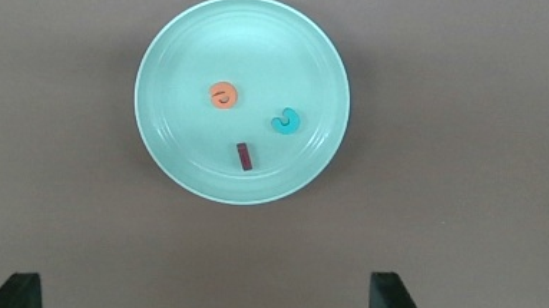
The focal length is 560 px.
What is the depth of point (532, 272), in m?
0.561
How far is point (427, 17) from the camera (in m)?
0.514
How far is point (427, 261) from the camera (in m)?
0.562
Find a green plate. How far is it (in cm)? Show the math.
Pixel: (252, 43)
Edges: (135, 100), (349, 100)
Span in the image = 349 - 135 = 214 px
True span ≈ 19.7 cm
Distance from the camera = focal length · true span / span in the image = 560 · 19.7 / 214 = 51.6 cm
